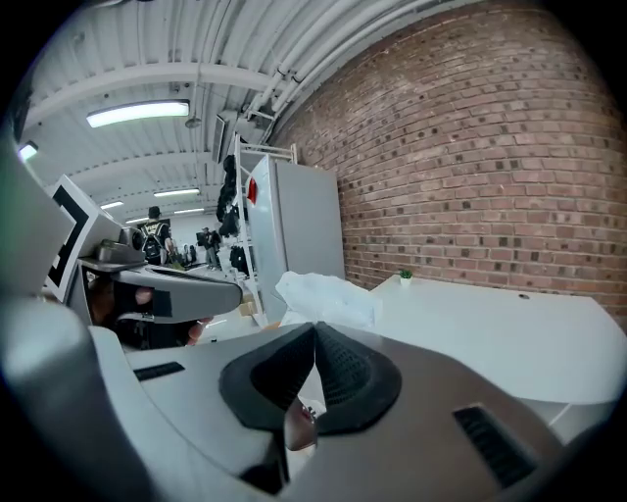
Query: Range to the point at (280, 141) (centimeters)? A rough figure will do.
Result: ~180 cm
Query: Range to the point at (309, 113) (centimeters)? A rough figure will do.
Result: ~126 cm
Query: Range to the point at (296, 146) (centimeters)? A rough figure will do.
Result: ~154 cm
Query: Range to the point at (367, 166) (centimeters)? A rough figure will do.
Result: ~93 cm
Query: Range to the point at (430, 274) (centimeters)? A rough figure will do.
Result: ~73 cm
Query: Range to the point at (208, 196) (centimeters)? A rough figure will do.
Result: ~391 cm
